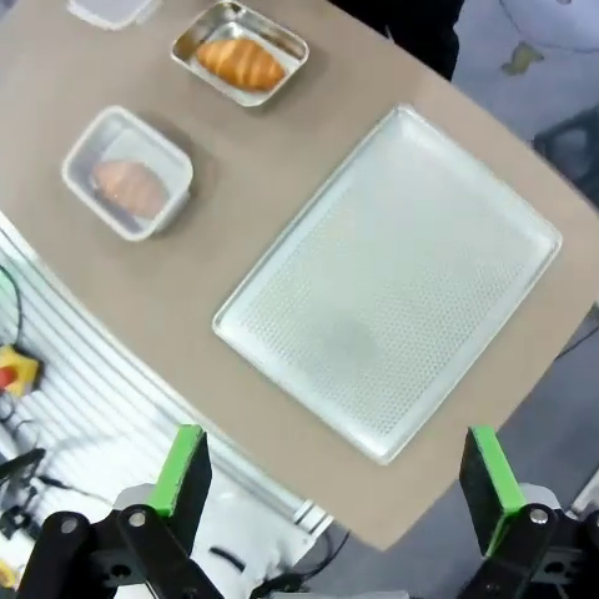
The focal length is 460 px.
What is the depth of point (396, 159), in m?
0.598
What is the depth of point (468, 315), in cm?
59.7
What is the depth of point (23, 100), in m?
0.607
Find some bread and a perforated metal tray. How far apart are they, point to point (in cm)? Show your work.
Bread: at (241, 61), depth ≈ 55.5 cm
Perforated metal tray: at (391, 281), depth ≈ 59.8 cm
Gap across the image ≈ 36.6 cm
Depth gap = 59.8 - 55.5 = 4.3 cm
Total distance = sqrt(gap across the image^2 + depth gap^2) = sqrt(36.6^2 + 4.3^2) = 36.9 cm
